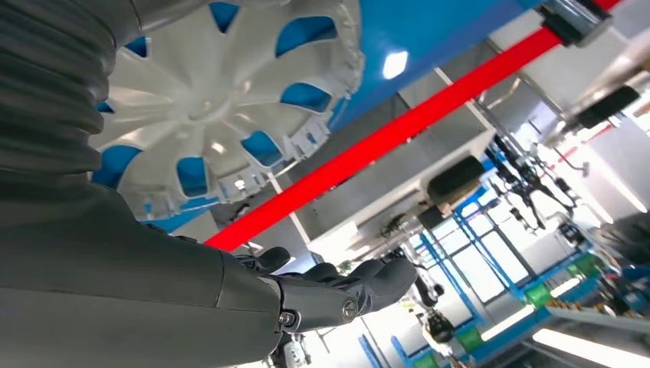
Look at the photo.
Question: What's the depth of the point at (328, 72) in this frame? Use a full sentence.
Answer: The scene depth at the point at (328, 72) is 17.8 in.

